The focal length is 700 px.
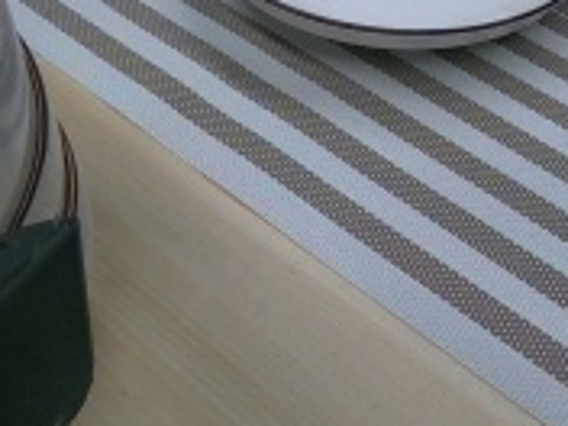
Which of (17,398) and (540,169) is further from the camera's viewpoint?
(540,169)

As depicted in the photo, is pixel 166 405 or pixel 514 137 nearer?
pixel 166 405

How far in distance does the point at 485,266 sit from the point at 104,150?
0.144 meters

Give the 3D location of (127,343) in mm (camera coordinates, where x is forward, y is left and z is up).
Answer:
(223, 48, -41)

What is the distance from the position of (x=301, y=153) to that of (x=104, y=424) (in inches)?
4.51

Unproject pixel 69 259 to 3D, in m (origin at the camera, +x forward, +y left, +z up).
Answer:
(0.086, 0.026, -0.006)

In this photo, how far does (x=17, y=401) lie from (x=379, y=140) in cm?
20.3

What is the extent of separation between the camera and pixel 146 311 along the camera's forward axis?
0.751 ft

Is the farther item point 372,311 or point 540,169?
point 540,169

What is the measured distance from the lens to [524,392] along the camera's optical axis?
0.211 meters

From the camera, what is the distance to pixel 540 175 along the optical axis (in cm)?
25.3

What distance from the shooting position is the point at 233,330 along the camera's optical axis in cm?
22.4

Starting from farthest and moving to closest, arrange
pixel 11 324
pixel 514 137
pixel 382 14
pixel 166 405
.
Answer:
pixel 382 14 > pixel 514 137 > pixel 166 405 > pixel 11 324

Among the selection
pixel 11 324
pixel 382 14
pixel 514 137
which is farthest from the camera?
pixel 382 14

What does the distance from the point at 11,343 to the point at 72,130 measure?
20.6 centimetres

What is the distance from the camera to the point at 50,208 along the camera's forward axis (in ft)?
0.519

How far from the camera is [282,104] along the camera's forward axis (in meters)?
0.274

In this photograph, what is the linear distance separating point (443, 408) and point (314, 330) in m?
0.046

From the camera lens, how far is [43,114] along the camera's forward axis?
0.499ft

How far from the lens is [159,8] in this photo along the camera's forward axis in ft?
0.997

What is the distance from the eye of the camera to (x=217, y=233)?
0.798 ft

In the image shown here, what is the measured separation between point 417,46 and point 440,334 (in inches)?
4.17

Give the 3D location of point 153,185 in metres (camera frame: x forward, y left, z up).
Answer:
(0.255, 0.046, 0.010)
